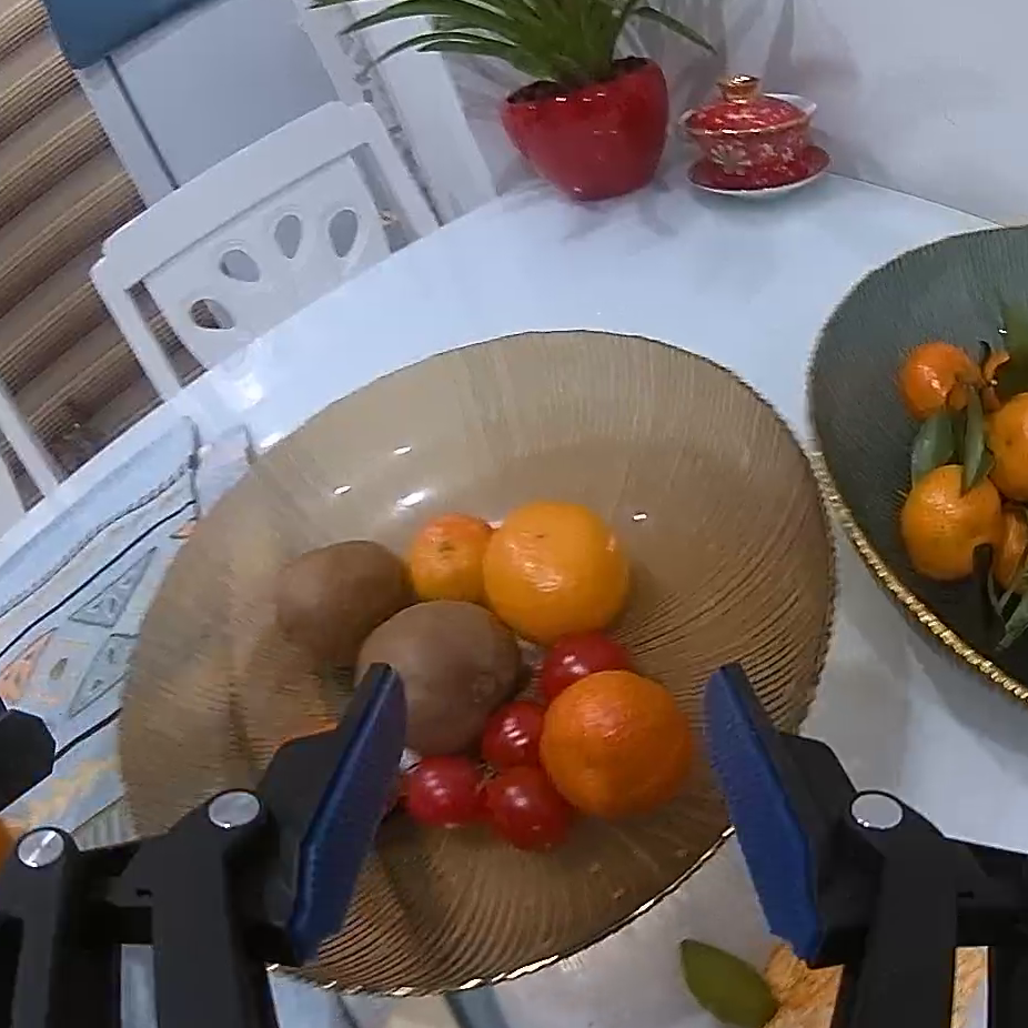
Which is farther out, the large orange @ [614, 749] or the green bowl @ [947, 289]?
the green bowl

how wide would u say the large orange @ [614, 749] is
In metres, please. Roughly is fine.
0.04 m

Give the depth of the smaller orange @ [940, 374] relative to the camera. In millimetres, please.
242 mm

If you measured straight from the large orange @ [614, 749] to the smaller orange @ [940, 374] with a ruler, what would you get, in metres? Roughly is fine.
0.19 m

